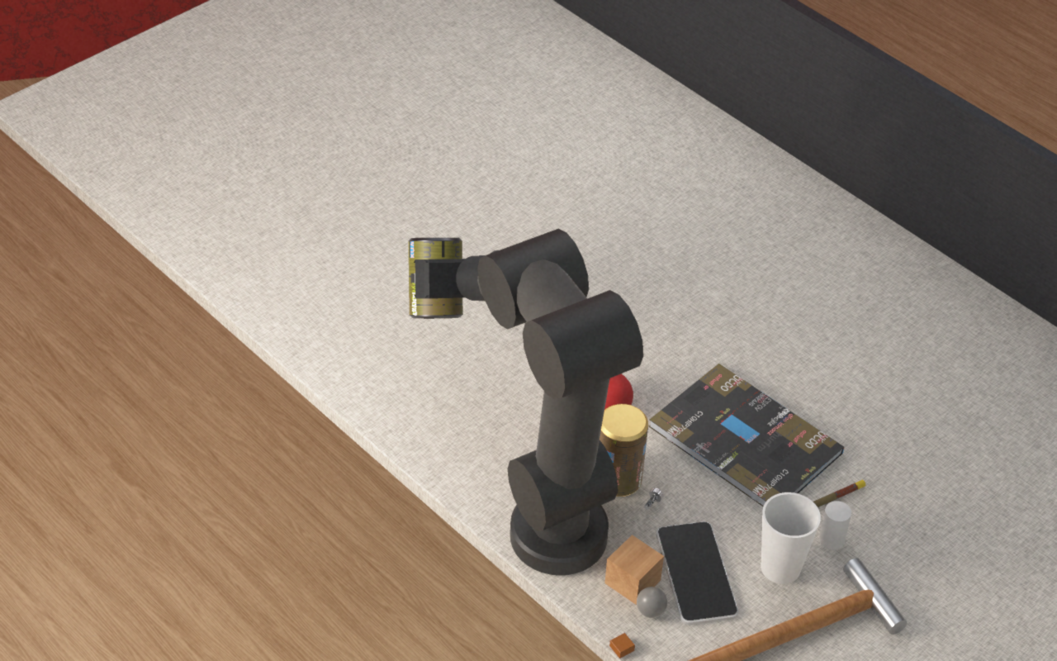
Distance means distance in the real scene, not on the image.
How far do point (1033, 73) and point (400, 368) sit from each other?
2.59 m

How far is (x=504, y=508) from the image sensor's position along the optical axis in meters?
2.58

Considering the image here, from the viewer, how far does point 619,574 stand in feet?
8.06

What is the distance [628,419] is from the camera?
2.53 m

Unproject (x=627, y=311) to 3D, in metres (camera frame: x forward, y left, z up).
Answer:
(2.224, -0.115, 0.023)

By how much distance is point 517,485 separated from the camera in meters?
2.46

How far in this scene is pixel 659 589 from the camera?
2.44 metres

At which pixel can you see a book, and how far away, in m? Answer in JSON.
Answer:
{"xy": [746, 436], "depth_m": 2.660}

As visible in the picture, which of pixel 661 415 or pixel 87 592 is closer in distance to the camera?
pixel 661 415

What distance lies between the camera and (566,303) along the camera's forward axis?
7.437ft

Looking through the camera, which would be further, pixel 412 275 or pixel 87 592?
pixel 87 592

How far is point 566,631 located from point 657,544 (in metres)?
1.04

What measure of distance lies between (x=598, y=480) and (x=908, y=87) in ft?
2.76

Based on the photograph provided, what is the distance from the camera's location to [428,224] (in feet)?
9.74

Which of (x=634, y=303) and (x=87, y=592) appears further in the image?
(x=87, y=592)

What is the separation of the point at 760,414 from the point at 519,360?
0.36 m

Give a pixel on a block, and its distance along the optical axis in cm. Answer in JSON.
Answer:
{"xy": [622, 645], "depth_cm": 240.8}

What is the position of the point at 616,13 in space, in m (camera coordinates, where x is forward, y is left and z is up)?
(3.277, -0.151, 0.545)

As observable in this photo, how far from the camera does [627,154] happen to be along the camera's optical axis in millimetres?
3103
